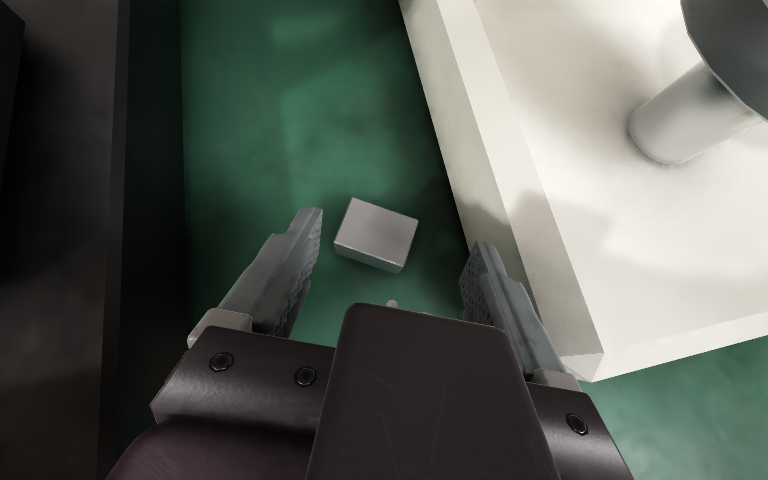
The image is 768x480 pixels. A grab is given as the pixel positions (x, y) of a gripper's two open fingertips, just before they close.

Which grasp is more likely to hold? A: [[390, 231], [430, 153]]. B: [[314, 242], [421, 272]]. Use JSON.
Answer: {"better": "B", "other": "finger_hits_object"}

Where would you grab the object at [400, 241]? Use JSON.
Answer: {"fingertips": [[361, 277], [386, 206]]}

